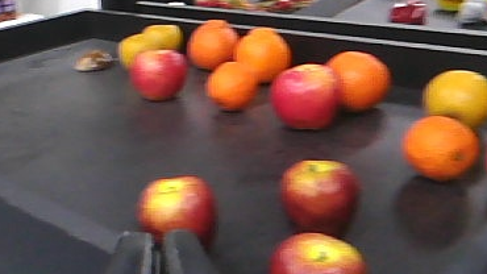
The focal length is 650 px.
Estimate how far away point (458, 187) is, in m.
0.726
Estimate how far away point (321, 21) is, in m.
1.265
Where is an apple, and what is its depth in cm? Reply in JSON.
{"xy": [320, 190], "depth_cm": 60.4}
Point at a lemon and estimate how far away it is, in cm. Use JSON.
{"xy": [463, 95], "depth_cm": 83.2}
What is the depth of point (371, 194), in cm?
72.6
